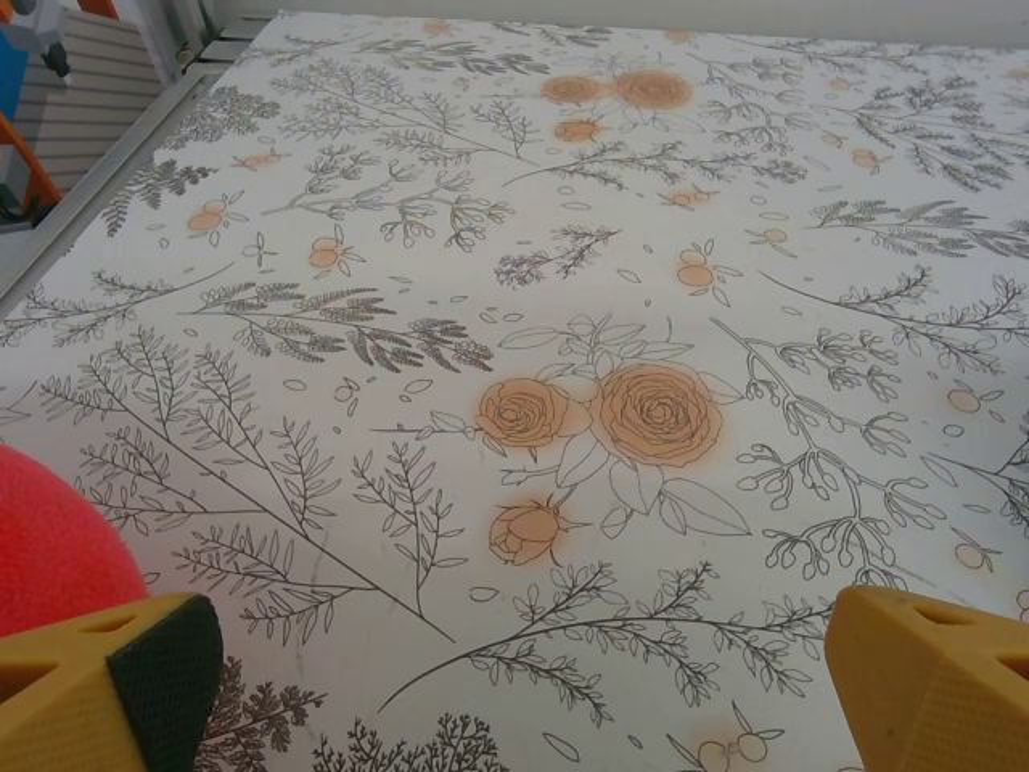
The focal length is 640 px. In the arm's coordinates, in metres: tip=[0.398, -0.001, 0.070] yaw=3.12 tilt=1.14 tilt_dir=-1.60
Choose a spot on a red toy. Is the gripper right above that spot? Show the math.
Red toy: at (50, 547)
Going straight down, the gripper lands at: (518, 721)
Offset right in the picture ≈ -0.081 m
Offset up in the picture ≈ 0.015 m
Picture right, in the arm's axes = (cos(yaw), sin(yaw)) = (cos(3.12), sin(3.12)) = (-1.000, 0.022)
Picture up, in the arm's axes = (-sin(yaw), cos(yaw)) = (-0.022, -1.000)
Move = offset right × picture right + offset up × picture up = -0.081 × (-1.000, 0.022) + 0.015 × (-0.022, -1.000) = (0.081, -0.017) m
Target = tip + move = (0.398, -0.001) + (0.081, -0.017) = (0.479, -0.018) m
Length of the move = √(0.081² + (-0.017)²) = 0.083 m
Lined up (within 0.02 m)? 0.083 ≥ 0.02, so no
